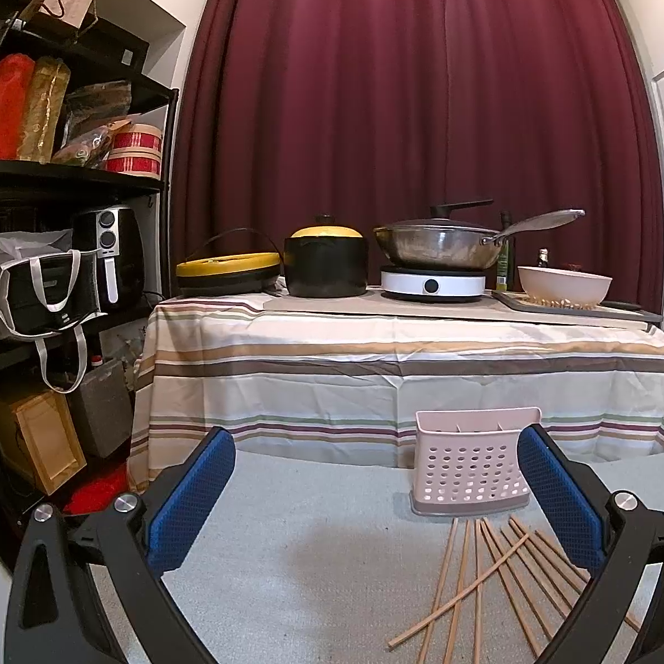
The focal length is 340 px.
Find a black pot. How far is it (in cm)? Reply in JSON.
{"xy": [325, 256], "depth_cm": 78.1}
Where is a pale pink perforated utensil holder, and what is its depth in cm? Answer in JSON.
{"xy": [467, 470], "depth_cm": 42.7}
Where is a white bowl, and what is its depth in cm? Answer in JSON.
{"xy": [585, 289], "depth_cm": 62.9}
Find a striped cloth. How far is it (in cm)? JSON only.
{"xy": [315, 387], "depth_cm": 66.2}
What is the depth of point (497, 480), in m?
0.433
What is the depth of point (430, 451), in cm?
42.4
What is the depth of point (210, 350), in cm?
69.5
